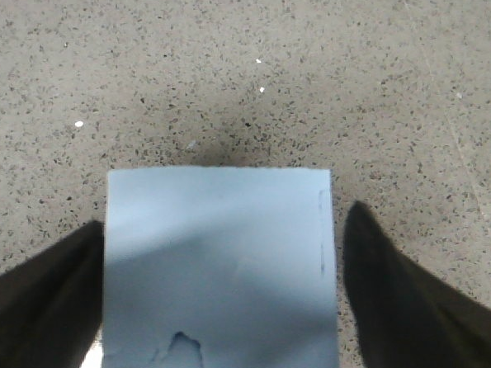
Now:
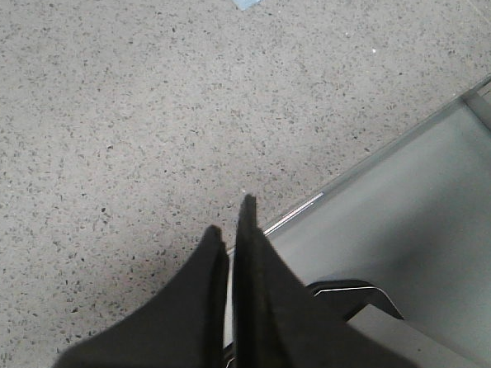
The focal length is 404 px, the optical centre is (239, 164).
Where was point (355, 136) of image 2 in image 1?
out of view
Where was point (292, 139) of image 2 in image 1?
out of view
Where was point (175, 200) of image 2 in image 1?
out of view
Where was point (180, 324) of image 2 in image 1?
on the gripper
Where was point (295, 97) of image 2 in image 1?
out of view
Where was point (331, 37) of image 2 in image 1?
out of view
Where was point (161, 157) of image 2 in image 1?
out of view
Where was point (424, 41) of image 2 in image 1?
out of view
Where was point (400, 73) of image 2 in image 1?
out of view
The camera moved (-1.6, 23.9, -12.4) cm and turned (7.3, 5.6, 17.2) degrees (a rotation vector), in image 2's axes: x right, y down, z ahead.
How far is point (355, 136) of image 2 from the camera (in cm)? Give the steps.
Match in image 1: out of view, so can't triangulate
Depth ~ 29.1 cm
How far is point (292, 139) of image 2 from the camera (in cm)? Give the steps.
Match in image 1: out of view, so can't triangulate
Depth ~ 28.5 cm
